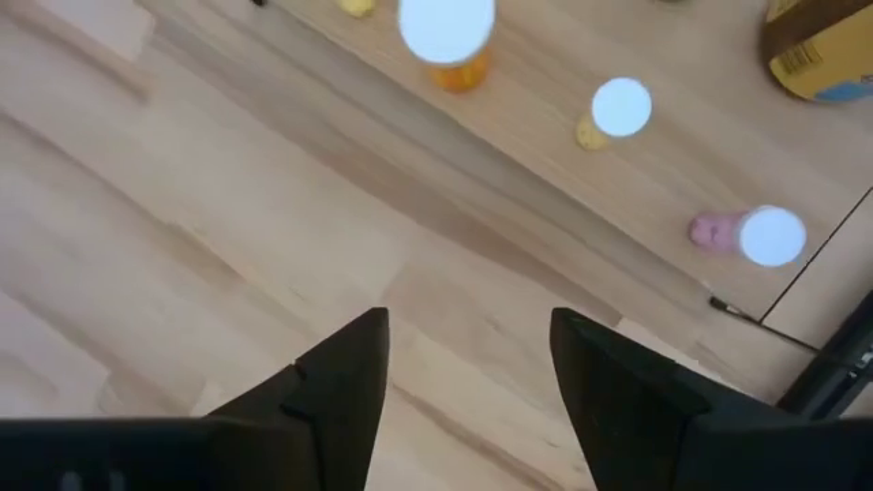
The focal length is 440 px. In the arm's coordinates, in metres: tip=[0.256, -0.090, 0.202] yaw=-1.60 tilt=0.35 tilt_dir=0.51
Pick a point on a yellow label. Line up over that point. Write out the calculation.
Yellow label: pixel (819, 53)
Where the gripper would land: (500, 257)
Offset right in the image ~ 0.149 m
Offset up in the image ~ 0.106 m
Image right, in the arm's axes = (cos(yaw), sin(yaw)) = (cos(-1.60), sin(-1.60)) = (-0.029, -1.000)
Image up, in the arm's axes = (-sin(yaw), cos(yaw)) = (1.000, -0.029)
Move = offset right * image right + offset up * image up = 0.149 * (-0.029, -1.000) + 0.106 * (1.000, -0.029) = (0.102, -0.152) m
Target = tip + move = (0.256, -0.090) + (0.102, -0.152) = (0.358, -0.242) m
Length of the move = sqrt(0.102**2 + (-0.152)**2) = 0.183 m
Already lined up (within 0.02 m)? 0.183 >= 0.02, so no
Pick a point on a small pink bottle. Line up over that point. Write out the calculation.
Small pink bottle: pixel (752, 233)
Where the gripper would land: (500, 257)
Offset right in the image ~ 0.116 m
Offset up in the image ~ 0.021 m
Image right, in the arm's axes = (cos(yaw), sin(yaw)) = (cos(-1.60), sin(-1.60)) = (-0.029, -1.000)
Image up, in the arm's axes = (-sin(yaw), cos(yaw)) = (1.000, -0.029)
Move = offset right * image right + offset up * image up = 0.116 * (-0.029, -1.000) + 0.021 * (1.000, -0.029) = (0.018, -0.117) m
Target = tip + move = (0.256, -0.090) + (0.018, -0.117) = (0.274, -0.207) m
Length of the move = sqrt(0.018**2 + (-0.117)**2) = 0.118 m
Already lined up (within 0.02 m)? 0.118 >= 0.02, so no
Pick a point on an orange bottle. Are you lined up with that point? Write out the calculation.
Orange bottle: pixel (449, 34)
Where the gripper would land: (500, 257)
Offset right in the image ~ -0.022 m
Offset up in the image ~ 0.113 m
Image right, in the arm's axes = (cos(yaw), sin(yaw)) = (cos(-1.60), sin(-1.60)) = (-0.029, -1.000)
Image up, in the arm's axes = (-sin(yaw), cos(yaw)) = (1.000, -0.029)
Move = offset right * image right + offset up * image up = -0.022 * (-0.029, -1.000) + 0.113 * (1.000, -0.029) = (0.114, 0.019) m
Target = tip + move = (0.256, -0.090) + (0.114, 0.019) = (0.370, -0.071) m
Length of the move = sqrt(0.114**2 + 0.019**2) = 0.116 m
Lined up (within 0.02 m)? 0.116 >= 0.02, so no
